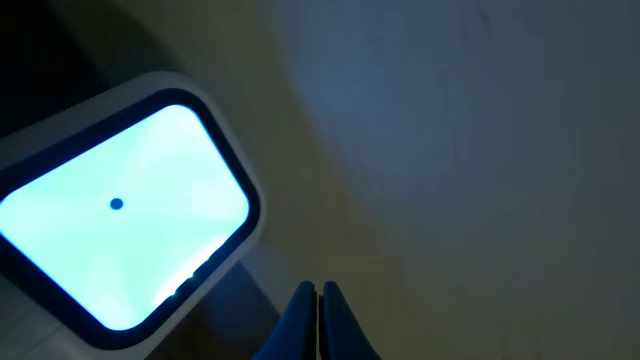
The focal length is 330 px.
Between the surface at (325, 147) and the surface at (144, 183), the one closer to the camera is the surface at (144, 183).
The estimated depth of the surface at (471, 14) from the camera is 13.4 centimeters.
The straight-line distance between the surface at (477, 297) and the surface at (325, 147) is 14.4 centimeters.
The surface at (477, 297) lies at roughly 21.4 centimeters from the camera.
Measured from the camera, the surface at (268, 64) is 16.5 centimeters away.
